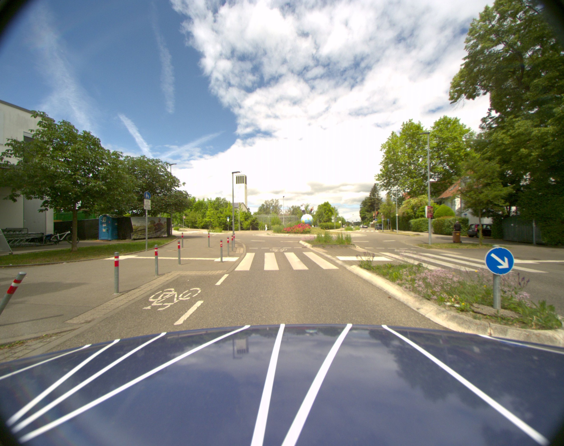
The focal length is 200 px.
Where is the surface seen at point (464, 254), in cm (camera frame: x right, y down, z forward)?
(960, 156, 1048)

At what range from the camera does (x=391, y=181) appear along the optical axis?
148 feet

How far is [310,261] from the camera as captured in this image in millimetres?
8583

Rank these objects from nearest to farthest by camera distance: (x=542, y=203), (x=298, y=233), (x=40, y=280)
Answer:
(x=40, y=280)
(x=542, y=203)
(x=298, y=233)

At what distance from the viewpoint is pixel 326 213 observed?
62.5m

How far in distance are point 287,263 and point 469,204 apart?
514 inches

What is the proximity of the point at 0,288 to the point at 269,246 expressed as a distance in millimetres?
11259

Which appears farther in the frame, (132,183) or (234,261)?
(132,183)

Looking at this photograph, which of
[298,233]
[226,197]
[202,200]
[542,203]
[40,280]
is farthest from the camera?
[226,197]

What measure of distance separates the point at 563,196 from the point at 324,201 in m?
52.3

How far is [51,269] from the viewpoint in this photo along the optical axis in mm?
7519

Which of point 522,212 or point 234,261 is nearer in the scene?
point 234,261

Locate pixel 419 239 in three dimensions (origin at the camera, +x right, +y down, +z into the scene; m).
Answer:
(14.49, 1.46, 20.97)

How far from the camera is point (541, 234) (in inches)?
503

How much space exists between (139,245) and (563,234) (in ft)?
85.9

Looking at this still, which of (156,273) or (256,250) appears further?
(256,250)

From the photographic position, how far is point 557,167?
537 inches

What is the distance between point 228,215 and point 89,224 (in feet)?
94.9

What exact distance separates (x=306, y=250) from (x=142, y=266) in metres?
8.16

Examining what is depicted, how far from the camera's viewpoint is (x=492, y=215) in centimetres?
1658

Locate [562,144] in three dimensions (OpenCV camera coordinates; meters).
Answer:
(15.09, -4.35, 10.71)

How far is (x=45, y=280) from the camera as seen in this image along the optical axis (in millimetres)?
6025

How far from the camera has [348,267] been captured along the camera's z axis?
721cm
